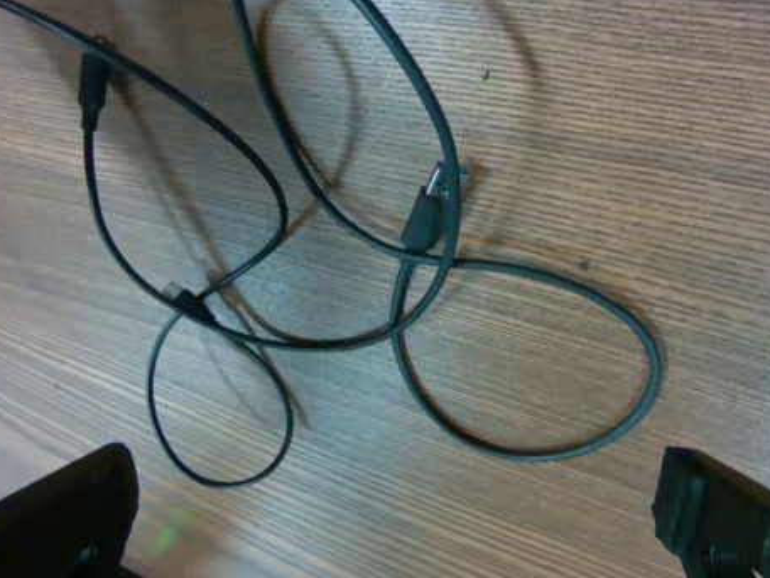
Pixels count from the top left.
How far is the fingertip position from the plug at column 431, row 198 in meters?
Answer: 0.122
